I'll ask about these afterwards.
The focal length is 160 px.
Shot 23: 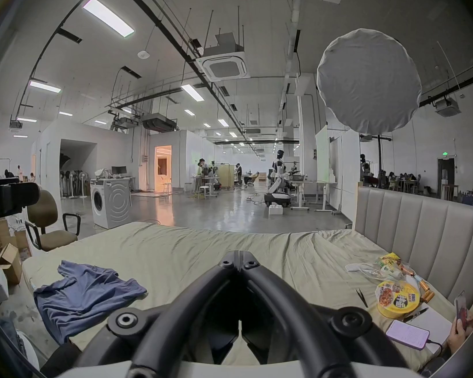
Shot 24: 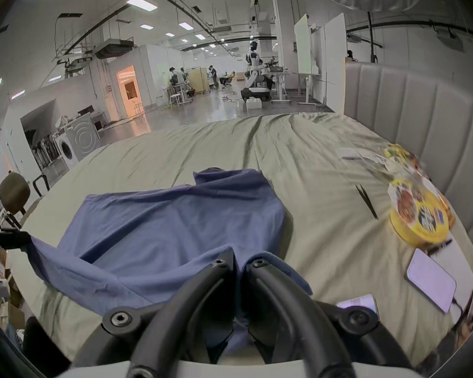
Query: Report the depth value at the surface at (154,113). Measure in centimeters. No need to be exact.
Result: 490 centimetres
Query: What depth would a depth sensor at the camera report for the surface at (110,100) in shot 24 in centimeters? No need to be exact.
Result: 523 centimetres
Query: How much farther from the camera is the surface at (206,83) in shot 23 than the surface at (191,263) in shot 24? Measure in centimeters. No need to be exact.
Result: 392 centimetres
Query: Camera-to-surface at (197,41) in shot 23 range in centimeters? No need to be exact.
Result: 367 centimetres
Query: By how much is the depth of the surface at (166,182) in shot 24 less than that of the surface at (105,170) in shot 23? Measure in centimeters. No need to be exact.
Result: 179 centimetres
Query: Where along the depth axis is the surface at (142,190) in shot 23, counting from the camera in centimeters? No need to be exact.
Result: 716 centimetres
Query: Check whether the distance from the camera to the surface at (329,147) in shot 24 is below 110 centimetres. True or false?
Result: True
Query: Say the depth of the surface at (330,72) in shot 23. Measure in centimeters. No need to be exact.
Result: 84 centimetres
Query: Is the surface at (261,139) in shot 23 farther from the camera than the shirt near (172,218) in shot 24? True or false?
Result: True
